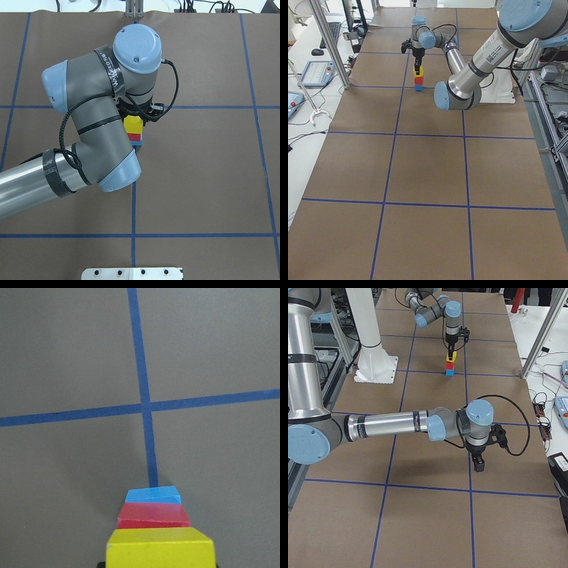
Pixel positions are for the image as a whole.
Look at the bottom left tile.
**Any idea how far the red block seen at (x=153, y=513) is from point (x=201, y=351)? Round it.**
0.18 m

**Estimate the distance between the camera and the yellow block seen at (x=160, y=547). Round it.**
0.14 m

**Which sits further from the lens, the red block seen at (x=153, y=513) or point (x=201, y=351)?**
point (x=201, y=351)

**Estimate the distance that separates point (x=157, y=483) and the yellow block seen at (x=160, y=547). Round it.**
0.15 m

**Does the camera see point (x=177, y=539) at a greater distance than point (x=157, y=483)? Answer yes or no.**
no

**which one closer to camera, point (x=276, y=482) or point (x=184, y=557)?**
point (x=184, y=557)

